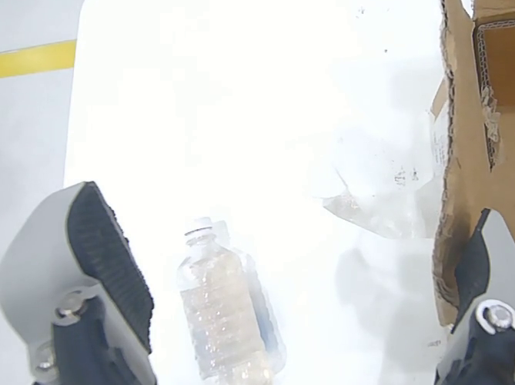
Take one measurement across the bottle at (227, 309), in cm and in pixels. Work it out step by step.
Real size ~ 7.0 cm
Endpoints: (187, 321), (253, 303)
Apparent size = sqrt((253 - 187)**2 + (321 - 303)**2) = 68 px
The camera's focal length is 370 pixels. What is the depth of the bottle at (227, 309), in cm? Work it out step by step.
Depth = focal length * real size / apparent size = 370 * 7.0 / 68 = 38.1 cm
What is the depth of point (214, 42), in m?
0.44
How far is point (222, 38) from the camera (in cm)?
43.6
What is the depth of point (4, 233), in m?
1.19
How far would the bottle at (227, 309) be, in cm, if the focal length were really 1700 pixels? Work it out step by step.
Depth = focal length * real size / apparent size = 1700 * 7.0 / 68 = 175.0 cm
